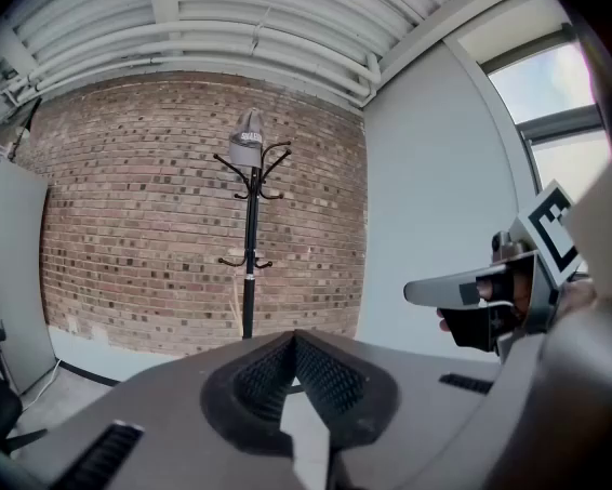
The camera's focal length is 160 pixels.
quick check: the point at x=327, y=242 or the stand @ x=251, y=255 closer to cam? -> The stand @ x=251, y=255
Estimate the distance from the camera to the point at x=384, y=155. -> Around 1297 mm
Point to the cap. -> x=245, y=146
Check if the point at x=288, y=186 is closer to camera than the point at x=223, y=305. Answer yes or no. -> No
